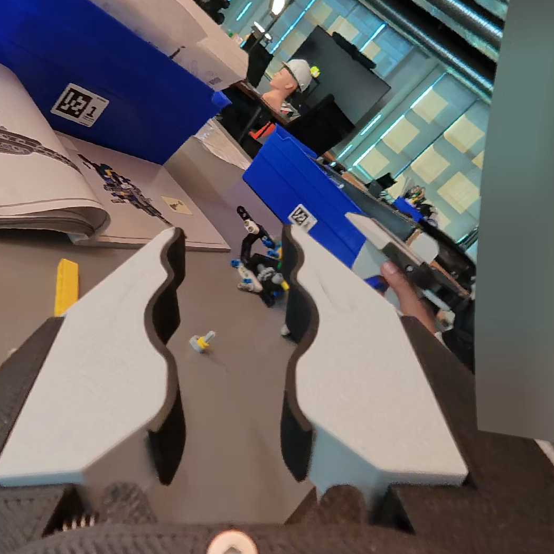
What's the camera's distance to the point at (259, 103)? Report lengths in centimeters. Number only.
273.0
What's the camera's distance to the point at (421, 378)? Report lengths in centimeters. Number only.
8.2
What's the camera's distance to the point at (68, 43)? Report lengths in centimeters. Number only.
28.2
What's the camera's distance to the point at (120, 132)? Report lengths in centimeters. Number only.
38.3
